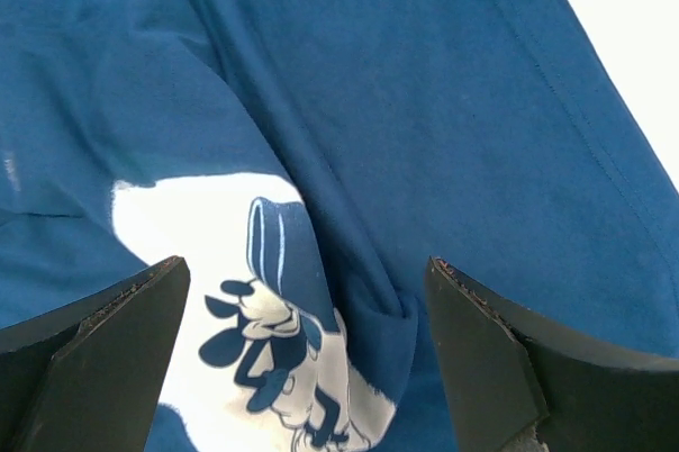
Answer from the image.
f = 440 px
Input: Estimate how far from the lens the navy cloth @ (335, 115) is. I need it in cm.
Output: 23.2 centimeters
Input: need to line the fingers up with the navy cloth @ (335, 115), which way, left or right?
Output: right
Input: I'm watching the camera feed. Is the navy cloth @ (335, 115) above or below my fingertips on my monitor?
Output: above
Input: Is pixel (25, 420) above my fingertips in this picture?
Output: no
